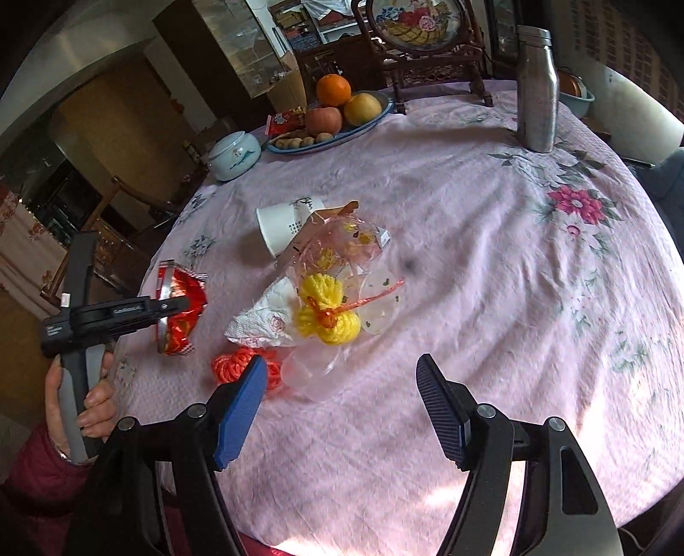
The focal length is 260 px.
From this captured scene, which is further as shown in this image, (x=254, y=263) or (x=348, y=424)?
(x=254, y=263)

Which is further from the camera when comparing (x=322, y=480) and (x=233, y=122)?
(x=233, y=122)

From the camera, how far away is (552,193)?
24.3 cm

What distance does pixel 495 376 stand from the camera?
0.178m

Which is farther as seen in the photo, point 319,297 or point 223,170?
point 223,170

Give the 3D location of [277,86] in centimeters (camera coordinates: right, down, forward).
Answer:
(-62.3, -192.2, 185.1)

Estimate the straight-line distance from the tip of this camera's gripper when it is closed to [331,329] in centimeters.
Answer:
5.7

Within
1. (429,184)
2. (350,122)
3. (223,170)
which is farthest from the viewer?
(223,170)

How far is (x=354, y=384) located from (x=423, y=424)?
0.068m

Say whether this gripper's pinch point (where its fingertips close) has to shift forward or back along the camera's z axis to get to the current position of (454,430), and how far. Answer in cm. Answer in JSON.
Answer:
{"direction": "back", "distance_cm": 5.8}

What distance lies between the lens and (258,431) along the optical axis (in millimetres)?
220

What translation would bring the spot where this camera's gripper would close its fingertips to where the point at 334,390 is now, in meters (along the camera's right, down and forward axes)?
(-0.009, 0.048, 0.086)

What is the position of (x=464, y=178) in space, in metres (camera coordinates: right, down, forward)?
(0.158, -0.149, 0.298)

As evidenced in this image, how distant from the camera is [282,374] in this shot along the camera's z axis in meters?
0.219

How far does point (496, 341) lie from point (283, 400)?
19.7 cm

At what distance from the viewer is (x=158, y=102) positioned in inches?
56.06

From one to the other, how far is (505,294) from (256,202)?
1.349 ft

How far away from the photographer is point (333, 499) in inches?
6.50

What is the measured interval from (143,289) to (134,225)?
1961 millimetres

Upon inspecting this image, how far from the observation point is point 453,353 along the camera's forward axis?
203 millimetres

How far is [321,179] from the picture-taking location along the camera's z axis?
0.402 meters

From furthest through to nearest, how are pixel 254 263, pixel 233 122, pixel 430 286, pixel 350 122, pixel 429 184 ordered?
pixel 233 122 > pixel 350 122 > pixel 254 263 > pixel 429 184 > pixel 430 286

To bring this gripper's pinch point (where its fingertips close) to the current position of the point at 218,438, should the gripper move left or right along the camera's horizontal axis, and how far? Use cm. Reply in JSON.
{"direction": "left", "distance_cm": 4.0}

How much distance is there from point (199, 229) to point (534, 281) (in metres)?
0.557

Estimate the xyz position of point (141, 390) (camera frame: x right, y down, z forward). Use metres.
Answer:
(-0.311, 0.151, 0.296)

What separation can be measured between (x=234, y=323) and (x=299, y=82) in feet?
10.704

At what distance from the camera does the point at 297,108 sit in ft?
1.756
